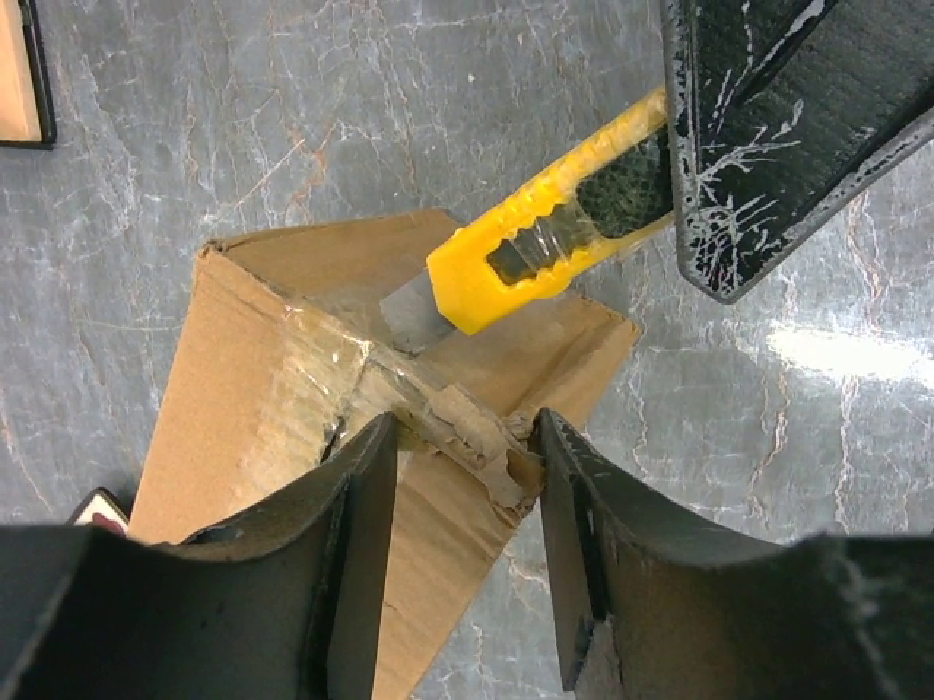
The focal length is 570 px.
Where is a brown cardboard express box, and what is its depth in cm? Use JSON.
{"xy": [283, 358], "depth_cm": 14.9}
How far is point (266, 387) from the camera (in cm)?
15.4
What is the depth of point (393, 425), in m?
0.135
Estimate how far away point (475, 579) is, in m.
0.147
